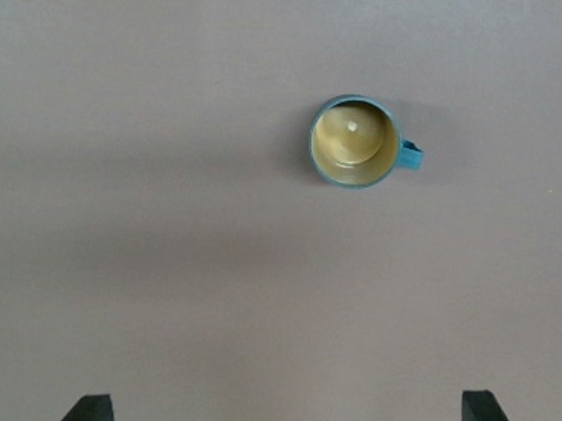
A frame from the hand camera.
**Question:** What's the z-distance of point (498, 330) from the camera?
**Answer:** 65.2 centimetres

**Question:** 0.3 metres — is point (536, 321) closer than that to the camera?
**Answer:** No

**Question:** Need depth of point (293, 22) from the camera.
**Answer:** 59.0 centimetres

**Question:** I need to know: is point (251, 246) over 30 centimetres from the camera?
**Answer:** Yes

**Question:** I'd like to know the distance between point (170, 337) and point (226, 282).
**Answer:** 9.5 centimetres

